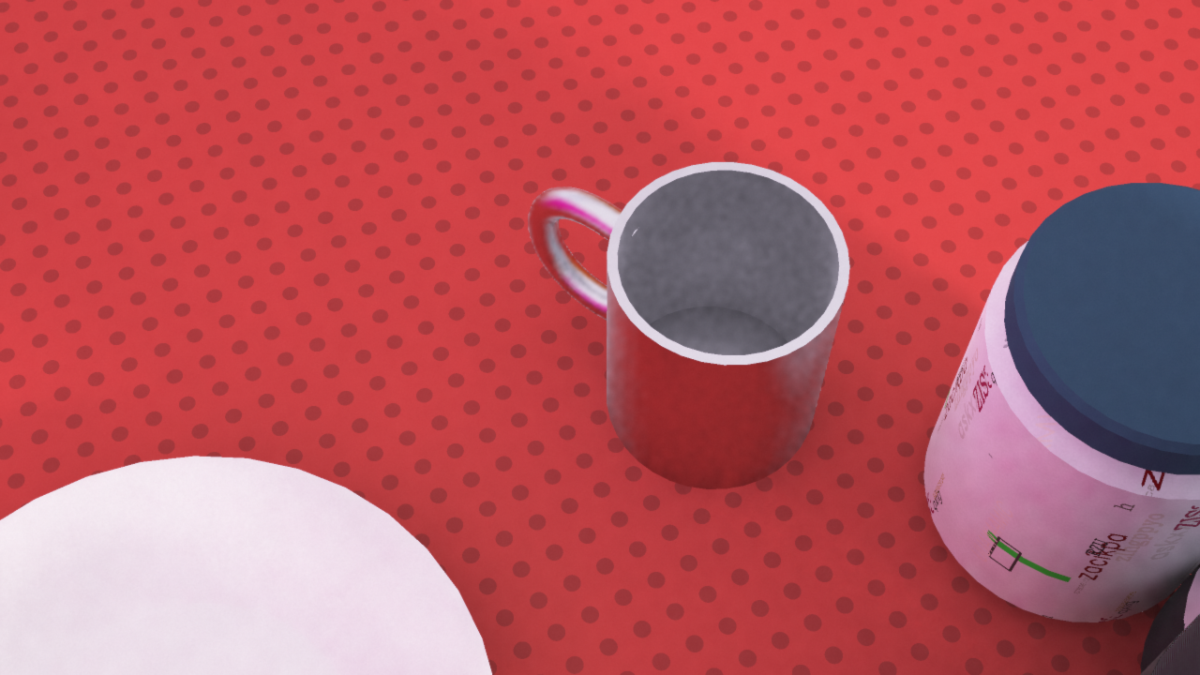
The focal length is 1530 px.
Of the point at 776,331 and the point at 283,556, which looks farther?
the point at 776,331

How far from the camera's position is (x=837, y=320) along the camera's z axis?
1.441ft

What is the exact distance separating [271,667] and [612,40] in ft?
0.886

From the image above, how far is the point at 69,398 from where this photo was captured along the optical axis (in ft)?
1.668

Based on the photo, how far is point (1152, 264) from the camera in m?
0.397

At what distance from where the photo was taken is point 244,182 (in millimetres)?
553

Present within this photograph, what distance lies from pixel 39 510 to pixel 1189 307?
335mm

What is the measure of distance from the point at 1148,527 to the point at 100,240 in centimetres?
36.0

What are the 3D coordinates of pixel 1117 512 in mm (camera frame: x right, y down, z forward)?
(135, 45, 397)

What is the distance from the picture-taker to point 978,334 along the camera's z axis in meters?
0.421

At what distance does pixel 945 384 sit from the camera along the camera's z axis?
511 mm

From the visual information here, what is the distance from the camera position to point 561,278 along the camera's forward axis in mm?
500

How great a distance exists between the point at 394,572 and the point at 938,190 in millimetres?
240

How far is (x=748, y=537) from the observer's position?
483mm

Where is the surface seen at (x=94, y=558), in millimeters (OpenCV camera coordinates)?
(-154, 67, 466)

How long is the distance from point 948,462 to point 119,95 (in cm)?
33.4

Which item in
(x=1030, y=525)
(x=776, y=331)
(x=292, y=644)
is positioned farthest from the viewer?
(x=776, y=331)

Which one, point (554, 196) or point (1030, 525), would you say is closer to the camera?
point (1030, 525)

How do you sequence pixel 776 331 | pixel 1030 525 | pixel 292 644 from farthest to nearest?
1. pixel 776 331
2. pixel 292 644
3. pixel 1030 525

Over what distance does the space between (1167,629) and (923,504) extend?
0.271ft

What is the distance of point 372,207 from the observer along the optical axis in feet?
1.797

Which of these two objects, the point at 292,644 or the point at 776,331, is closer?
the point at 292,644

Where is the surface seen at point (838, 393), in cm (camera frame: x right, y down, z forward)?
(8.0, 1.9, 50.9)
